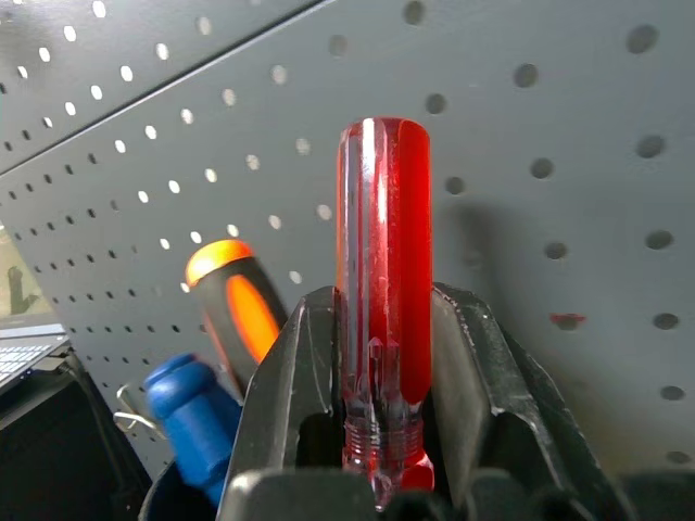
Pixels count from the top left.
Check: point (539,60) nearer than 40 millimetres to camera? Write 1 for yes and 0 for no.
0
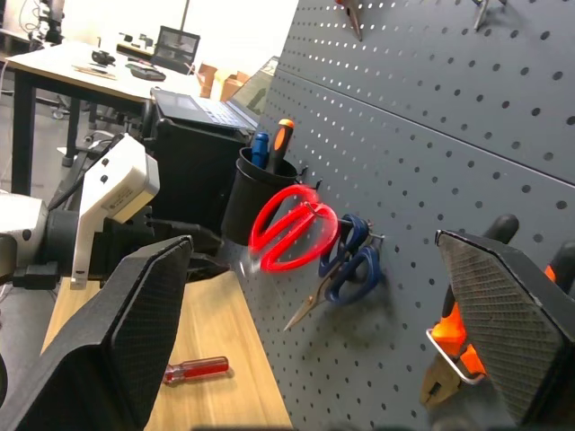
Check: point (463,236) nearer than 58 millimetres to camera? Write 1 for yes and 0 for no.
0
